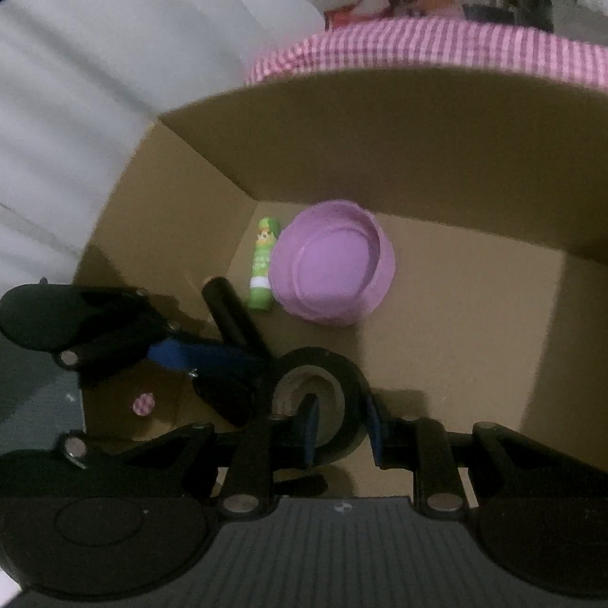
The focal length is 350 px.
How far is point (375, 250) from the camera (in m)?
0.19
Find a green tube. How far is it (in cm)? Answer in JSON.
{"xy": [262, 260], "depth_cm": 21.6}
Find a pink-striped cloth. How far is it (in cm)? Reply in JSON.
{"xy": [486, 42], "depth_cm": 17.7}
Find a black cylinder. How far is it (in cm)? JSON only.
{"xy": [232, 310], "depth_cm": 21.7}
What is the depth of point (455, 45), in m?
0.19
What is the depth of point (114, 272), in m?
0.17
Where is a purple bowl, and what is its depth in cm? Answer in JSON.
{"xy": [332, 269], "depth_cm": 19.5}
